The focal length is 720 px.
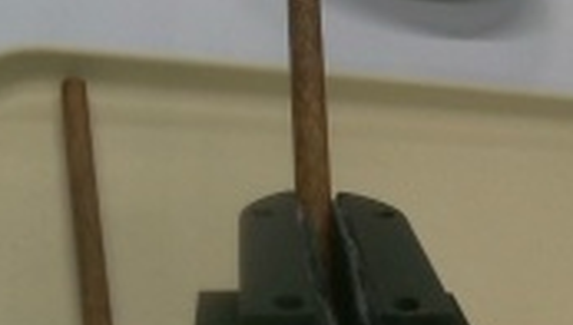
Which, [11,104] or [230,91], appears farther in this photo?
[230,91]

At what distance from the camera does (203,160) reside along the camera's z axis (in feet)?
0.69

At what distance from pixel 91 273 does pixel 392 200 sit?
10.2 centimetres

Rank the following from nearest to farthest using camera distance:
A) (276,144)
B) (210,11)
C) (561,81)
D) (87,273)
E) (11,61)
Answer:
1. (87,273)
2. (11,61)
3. (276,144)
4. (210,11)
5. (561,81)

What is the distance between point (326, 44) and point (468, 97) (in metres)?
0.06

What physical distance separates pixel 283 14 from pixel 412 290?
21.1 cm

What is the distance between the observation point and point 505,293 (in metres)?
0.23

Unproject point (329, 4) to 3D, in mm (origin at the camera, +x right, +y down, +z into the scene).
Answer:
(17, -63, 295)

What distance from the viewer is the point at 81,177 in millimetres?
188

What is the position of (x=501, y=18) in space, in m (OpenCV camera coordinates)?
(0.098, -0.066, 0.340)

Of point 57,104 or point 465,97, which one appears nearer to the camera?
point 57,104

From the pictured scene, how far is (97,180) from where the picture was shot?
0.19 m

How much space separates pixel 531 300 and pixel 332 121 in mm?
86

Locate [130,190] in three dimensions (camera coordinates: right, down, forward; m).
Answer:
(-0.043, 0.008, 0.195)

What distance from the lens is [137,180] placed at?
19.8 centimetres

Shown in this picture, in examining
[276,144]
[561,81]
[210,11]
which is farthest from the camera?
[561,81]

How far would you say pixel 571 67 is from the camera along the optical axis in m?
0.34

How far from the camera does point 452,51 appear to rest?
30.6 cm

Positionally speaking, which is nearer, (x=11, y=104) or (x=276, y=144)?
(x=11, y=104)

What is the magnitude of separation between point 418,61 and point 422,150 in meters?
0.05

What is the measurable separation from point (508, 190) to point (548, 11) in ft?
0.46

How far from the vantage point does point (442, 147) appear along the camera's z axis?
10.13 inches

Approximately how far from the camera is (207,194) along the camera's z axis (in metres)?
0.20
